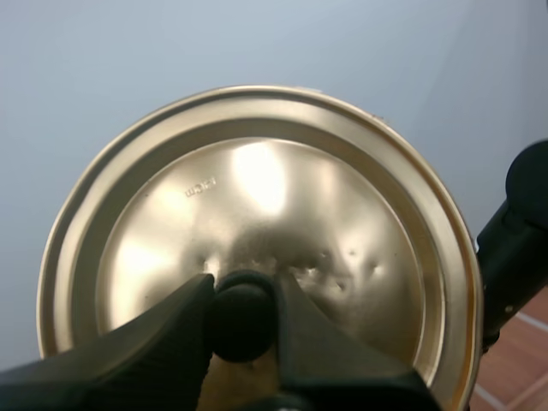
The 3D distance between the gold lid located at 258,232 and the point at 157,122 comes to 6.2 cm.
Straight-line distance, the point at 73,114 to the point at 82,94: 2.4 cm.
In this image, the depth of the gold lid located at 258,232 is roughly 14.2 cm.
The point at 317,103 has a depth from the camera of 12.9 cm.
